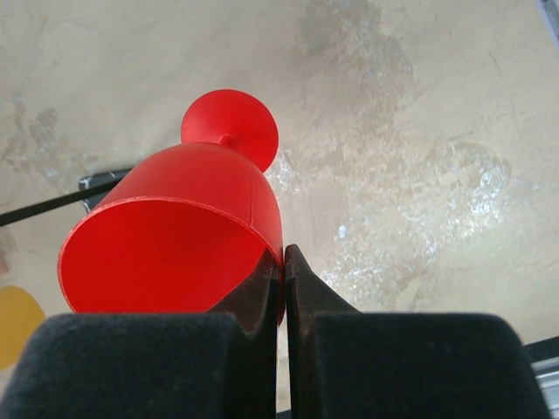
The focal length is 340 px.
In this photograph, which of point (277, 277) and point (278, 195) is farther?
point (278, 195)

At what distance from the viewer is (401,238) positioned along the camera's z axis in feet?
1.232

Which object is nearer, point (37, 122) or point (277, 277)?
point (277, 277)

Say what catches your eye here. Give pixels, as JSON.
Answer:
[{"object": "red wine glass", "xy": [188, 223]}]

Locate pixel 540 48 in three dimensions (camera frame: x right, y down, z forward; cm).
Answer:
(22.2, -14.5, 29.5)

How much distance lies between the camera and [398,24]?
31.7 centimetres

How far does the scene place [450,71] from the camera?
1.041ft

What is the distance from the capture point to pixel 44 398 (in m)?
0.030

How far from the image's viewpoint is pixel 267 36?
0.350 metres

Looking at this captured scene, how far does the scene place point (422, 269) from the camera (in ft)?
1.245

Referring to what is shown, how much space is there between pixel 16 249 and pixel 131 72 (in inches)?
14.15

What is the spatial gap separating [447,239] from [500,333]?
1.190ft

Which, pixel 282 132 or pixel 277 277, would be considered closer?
pixel 277 277

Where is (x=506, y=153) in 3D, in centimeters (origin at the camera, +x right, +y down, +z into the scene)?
(21.2, -5.9, 32.5)

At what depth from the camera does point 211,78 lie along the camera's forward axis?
0.378 m

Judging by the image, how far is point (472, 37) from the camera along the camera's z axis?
305mm

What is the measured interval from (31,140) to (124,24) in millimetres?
219

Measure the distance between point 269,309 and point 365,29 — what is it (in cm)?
32.6
